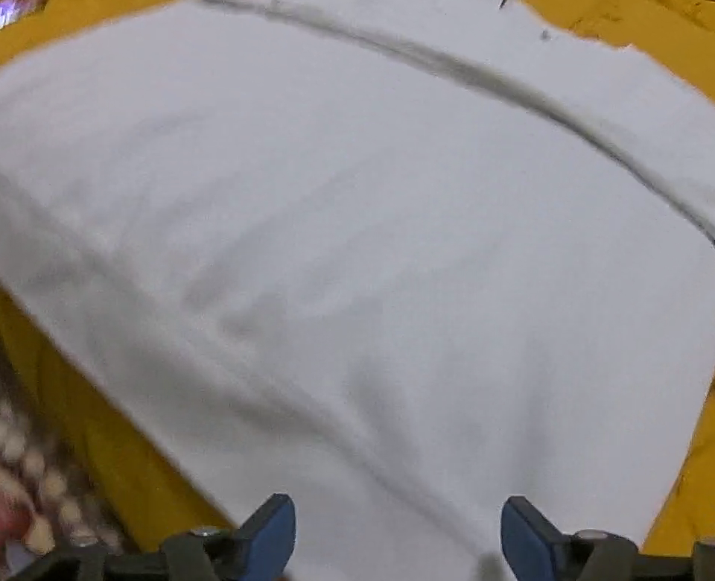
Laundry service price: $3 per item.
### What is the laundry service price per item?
The laundry service costs $3 per item.

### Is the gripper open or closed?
It is open.

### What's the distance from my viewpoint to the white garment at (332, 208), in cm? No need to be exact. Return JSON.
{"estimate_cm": 26}

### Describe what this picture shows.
A piece of white cloth with fold lines lies spread over a yellow surface, with the two dark and blue fingers of a gripper at the bottom edge.

